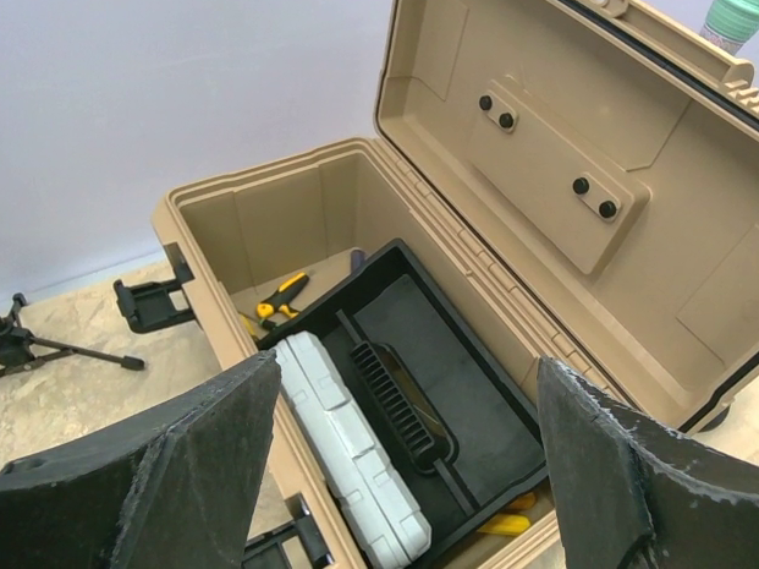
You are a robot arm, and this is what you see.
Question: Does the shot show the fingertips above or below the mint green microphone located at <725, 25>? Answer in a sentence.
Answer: In the shot, the fingertips are below the mint green microphone located at <725, 25>.

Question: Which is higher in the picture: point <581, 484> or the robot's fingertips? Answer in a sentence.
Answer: In the picture, the robot's fingertips appear higher than point <581, 484>.

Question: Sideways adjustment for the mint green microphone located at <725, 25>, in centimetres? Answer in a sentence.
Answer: Seen from the wrist camera, the mint green microphone located at <725, 25> is offset from the fingertips by 24.0 centimetres right.

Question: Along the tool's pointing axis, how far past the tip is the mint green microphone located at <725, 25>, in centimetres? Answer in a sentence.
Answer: Moving straight along its axis, the tool tip reaches the level of the mint green microphone located at <725, 25> after 34.7 centimetres.

